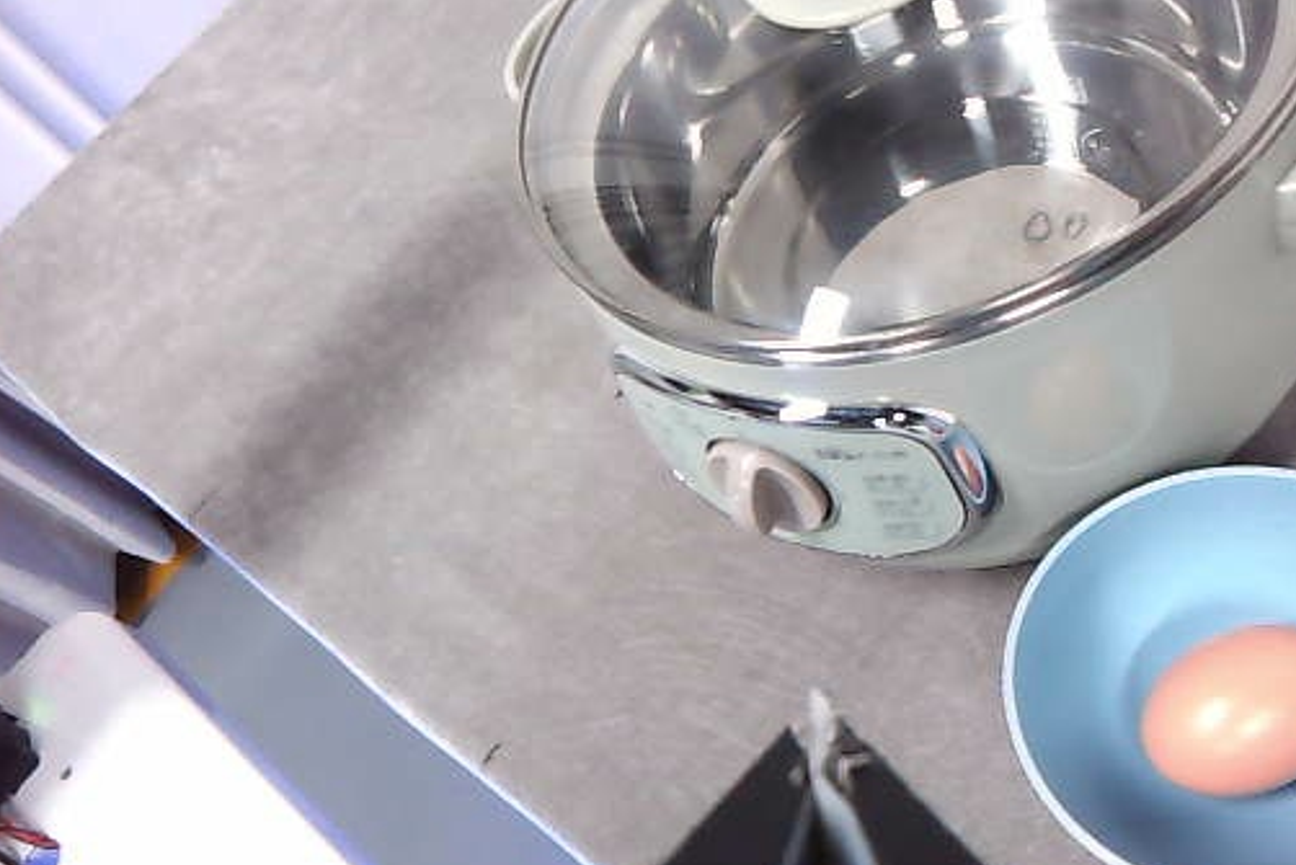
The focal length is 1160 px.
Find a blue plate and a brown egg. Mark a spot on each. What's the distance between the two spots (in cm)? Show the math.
Blue plate: pixel (1083, 713), depth: about 34.2 cm
Brown egg: pixel (1245, 713), depth: about 31.2 cm
Gap in the image plane: about 3.7 cm
Depth gap = 34.2 - 31.2 = 3.0 cm
Distance = sqrt(gap in the image plane^2 + depth gap^2) = sqrt(3.7^2 + 3.0^2) = 4.8 cm
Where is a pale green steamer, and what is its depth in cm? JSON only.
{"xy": [1010, 349], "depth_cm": 28.6}
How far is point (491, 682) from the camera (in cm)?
44.4
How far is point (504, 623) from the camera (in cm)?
45.5
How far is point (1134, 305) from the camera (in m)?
0.286
